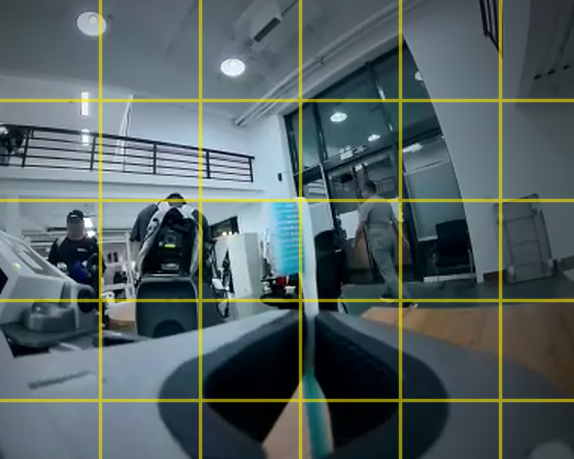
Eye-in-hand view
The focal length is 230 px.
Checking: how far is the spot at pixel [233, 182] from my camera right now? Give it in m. approx. 5.70 metres
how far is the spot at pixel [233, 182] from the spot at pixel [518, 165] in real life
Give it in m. approx. 5.79 metres
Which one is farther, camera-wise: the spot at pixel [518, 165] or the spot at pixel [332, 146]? the spot at pixel [332, 146]
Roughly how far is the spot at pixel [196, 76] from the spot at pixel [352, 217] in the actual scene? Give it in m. approx. 5.57 metres
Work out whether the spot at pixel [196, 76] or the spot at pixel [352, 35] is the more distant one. the spot at pixel [196, 76]
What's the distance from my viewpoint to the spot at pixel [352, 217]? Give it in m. approx. 4.69 metres
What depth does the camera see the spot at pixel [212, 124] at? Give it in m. approx. 5.85 metres
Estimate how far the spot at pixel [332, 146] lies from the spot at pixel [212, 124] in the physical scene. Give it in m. approx. 3.41 metres
